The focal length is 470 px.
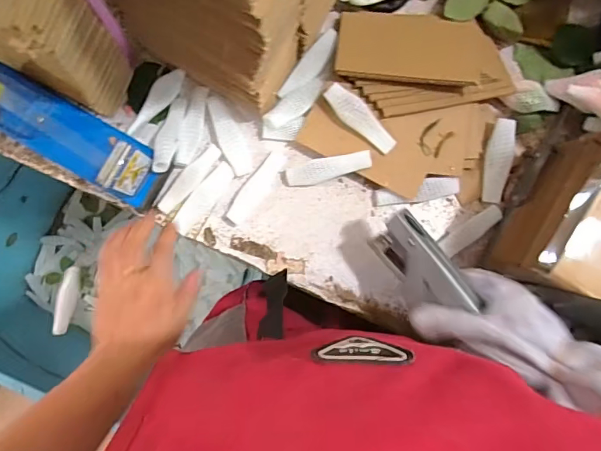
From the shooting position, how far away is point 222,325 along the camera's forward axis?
0.570m

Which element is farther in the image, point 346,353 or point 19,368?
point 19,368

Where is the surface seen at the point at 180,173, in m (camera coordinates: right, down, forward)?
(-0.126, -0.053, 0.483)

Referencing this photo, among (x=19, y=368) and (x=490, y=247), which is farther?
(x=19, y=368)

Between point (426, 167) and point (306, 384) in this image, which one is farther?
point (426, 167)

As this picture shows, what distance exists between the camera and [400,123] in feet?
1.599

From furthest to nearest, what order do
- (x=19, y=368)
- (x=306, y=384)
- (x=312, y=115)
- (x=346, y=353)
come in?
(x=19, y=368), (x=312, y=115), (x=346, y=353), (x=306, y=384)

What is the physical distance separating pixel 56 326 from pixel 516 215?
54.5 cm

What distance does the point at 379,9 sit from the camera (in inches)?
20.07

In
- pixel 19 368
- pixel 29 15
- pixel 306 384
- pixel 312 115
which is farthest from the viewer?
pixel 19 368

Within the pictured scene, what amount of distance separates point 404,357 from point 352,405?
44 mm

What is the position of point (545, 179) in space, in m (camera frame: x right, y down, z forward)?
(0.242, -0.045, 0.473)

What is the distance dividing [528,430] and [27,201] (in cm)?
123.8

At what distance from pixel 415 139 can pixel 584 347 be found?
24.5 centimetres

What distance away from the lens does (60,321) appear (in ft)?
1.840

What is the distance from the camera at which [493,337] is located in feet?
1.190

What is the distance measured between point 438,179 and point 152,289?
1.013 ft

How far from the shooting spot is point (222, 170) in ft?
1.605

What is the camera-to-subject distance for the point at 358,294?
1.658ft

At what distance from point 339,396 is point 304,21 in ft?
1.188

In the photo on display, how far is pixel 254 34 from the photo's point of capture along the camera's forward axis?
330mm

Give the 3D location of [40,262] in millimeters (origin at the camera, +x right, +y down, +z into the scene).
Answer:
(-715, 101, 1247)

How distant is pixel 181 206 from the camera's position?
1.589ft
